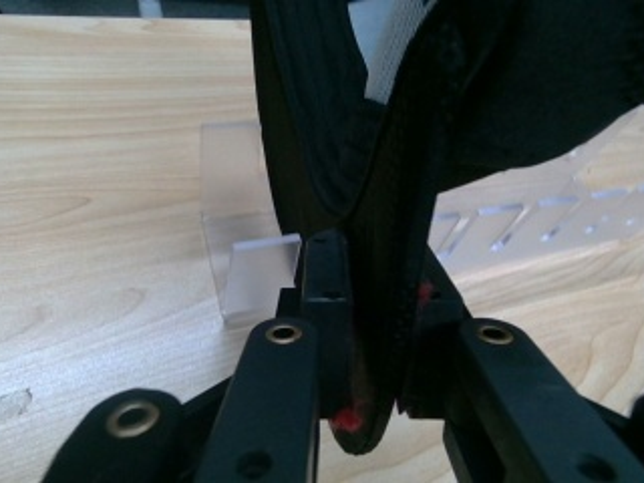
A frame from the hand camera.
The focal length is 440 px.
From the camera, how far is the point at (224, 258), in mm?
approx. 318 millimetres
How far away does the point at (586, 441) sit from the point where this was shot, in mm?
approx. 53 millimetres
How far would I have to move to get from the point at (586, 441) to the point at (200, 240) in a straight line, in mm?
approx. 296 millimetres
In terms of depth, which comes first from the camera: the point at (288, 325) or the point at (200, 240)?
the point at (288, 325)
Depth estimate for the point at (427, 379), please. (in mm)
approx. 86 millimetres
